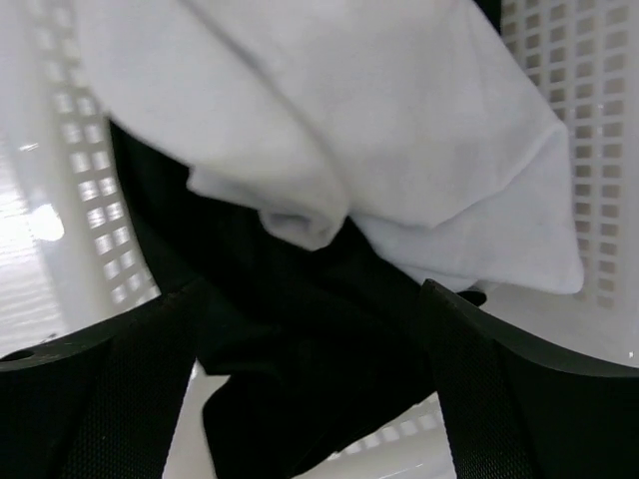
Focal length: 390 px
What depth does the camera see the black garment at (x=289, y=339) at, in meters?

About 0.218m.

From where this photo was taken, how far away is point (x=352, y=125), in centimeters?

Point (x=352, y=125) sits about 16.2cm away.

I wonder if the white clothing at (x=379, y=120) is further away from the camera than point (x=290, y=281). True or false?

False

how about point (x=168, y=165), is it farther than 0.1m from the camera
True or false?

True

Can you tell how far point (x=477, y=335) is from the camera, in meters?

The camera is 0.093m from point (x=477, y=335).

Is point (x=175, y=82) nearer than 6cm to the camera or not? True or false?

False

